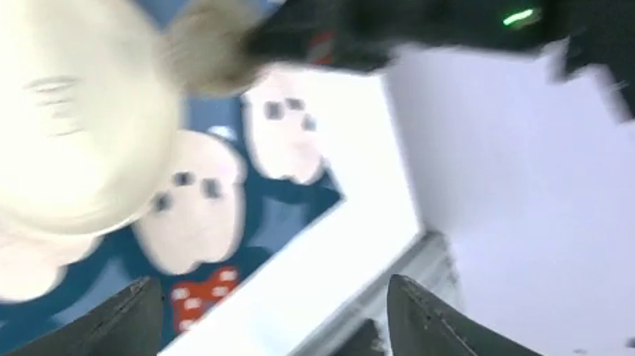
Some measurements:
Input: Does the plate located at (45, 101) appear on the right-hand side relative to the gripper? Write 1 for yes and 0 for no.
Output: 0
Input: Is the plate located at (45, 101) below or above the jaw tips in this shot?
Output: above
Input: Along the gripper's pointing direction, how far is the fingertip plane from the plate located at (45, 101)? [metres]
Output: 0.242 m
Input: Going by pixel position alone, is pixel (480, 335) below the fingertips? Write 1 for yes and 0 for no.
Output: 1
